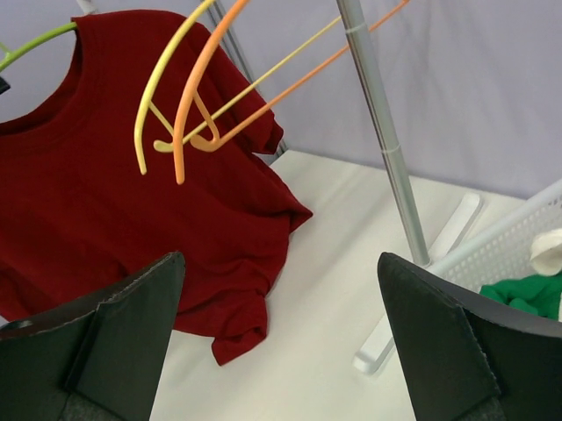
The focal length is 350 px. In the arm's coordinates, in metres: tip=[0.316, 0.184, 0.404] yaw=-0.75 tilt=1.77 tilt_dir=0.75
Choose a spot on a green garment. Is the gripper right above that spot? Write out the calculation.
Green garment: at (533, 294)
Spot straight below the gripper: below the picture
Error right in the picture: about 0.204 m
Error up in the picture: about 0.158 m
Picture right, in the arm's axes = (cos(yaw), sin(yaw)) = (cos(-0.75), sin(-0.75)) = (0.732, -0.682)
Picture up, in the arm's axes = (-sin(yaw), cos(yaw)) = (0.682, 0.732)
Move = error right * picture right + error up * picture up = 0.204 * (0.732, -0.682) + 0.158 * (0.682, 0.732) = (0.257, -0.023) m
Target = tip + move = (0.316, 0.184) + (0.257, -0.023) = (0.573, 0.161) m
Length of the move = sqrt(0.257^2 + (-0.023)^2) = 0.258 m
Lined up (within 0.02 m)? 0.258 >= 0.02, so no
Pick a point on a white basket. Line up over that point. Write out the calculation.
White basket: at (496, 256)
Spot straight below the gripper: below the picture
Error right in the picture: about 0.190 m
Error up in the picture: about 0.222 m
Picture right, in the arm's axes = (cos(yaw), sin(yaw)) = (cos(-0.75), sin(-0.75)) = (0.732, -0.682)
Picture up, in the arm's axes = (-sin(yaw), cos(yaw)) = (0.682, 0.732)
Move = error right * picture right + error up * picture up = 0.190 * (0.732, -0.682) + 0.222 * (0.682, 0.732) = (0.290, 0.033) m
Target = tip + move = (0.316, 0.184) + (0.290, 0.033) = (0.606, 0.217) m
Length of the move = sqrt(0.290^2 + 0.033^2) = 0.292 m
Lined up before the move (within 0.02 m)? 0.292 >= 0.02, so no
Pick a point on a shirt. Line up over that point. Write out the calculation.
Shirt: at (86, 221)
Spot straight below the gripper: below the picture
Error right in the picture: about -0.323 m
Error up in the picture: about 0.260 m
Picture right, in the arm's axes = (cos(yaw), sin(yaw)) = (cos(-0.75), sin(-0.75)) = (0.732, -0.682)
Picture up, in the arm's axes = (-sin(yaw), cos(yaw)) = (0.682, 0.732)
Move = error right * picture right + error up * picture up = -0.323 * (0.732, -0.682) + 0.260 * (0.682, 0.732) = (-0.059, 0.411) m
Target = tip + move = (0.316, 0.184) + (-0.059, 0.411) = (0.257, 0.595) m
Length of the move = sqrt((-0.059)^2 + 0.411^2) = 0.415 m
Lined up before the move (within 0.02 m)? 0.415 >= 0.02, so no
